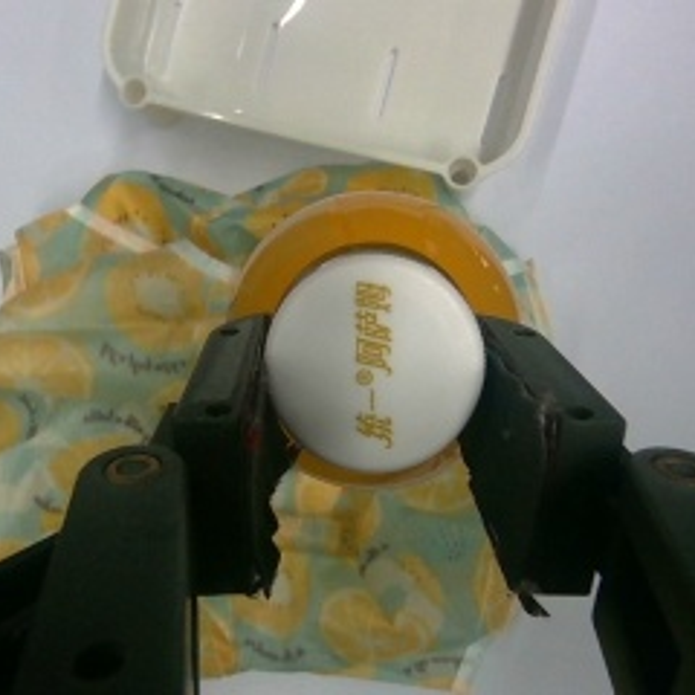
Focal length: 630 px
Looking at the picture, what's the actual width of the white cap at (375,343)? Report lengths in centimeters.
3.1cm

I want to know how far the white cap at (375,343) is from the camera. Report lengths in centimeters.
9.0cm

